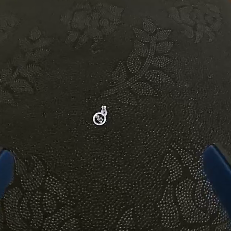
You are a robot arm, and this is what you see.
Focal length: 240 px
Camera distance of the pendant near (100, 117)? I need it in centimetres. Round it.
25 centimetres

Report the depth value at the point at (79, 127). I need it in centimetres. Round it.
24 centimetres

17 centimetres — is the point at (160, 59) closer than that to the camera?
No

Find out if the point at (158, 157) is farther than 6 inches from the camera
Yes

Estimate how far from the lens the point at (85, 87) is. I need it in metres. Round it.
0.26 metres

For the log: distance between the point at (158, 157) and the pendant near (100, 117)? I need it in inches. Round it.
3 inches

